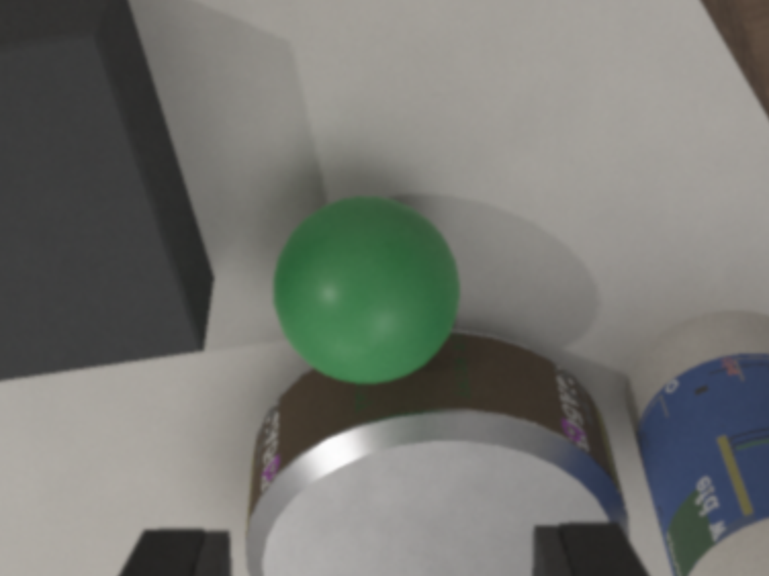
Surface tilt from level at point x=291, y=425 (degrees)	90
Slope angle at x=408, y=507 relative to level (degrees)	0
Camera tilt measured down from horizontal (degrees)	54
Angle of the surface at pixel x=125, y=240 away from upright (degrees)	90
